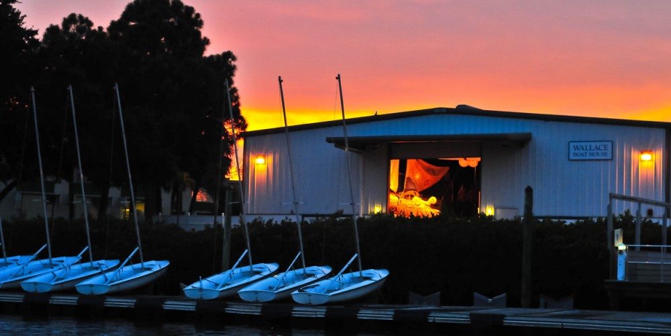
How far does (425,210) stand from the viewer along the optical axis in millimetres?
39625

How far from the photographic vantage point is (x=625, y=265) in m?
24.6

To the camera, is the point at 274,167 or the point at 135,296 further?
the point at 274,167

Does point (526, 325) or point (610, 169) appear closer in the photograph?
point (526, 325)

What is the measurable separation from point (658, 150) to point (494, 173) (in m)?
6.08

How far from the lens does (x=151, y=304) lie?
27938 mm

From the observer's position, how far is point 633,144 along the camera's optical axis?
116 ft

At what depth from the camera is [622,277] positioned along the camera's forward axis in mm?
24625

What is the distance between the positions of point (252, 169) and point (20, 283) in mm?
12868

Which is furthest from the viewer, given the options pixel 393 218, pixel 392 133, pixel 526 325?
pixel 392 133

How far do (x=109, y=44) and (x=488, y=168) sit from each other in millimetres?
21775

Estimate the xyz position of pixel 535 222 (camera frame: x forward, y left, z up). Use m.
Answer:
(30.19, -6.22, -1.70)

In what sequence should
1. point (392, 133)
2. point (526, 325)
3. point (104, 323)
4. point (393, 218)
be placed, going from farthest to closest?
point (392, 133)
point (393, 218)
point (104, 323)
point (526, 325)

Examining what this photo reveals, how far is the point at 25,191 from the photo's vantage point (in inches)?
2721

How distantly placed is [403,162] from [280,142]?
5585mm

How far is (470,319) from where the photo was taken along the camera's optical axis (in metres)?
23.4

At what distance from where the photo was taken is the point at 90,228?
3691cm

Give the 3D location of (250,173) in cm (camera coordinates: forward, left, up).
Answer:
(4197, 366, -22)

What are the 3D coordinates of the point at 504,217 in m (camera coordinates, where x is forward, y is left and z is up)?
(36.84, -6.40, -1.87)

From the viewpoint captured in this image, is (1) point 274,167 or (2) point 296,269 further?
(1) point 274,167

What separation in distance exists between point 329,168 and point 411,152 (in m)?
3.49

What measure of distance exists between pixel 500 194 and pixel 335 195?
6666mm

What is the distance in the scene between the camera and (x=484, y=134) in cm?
3603
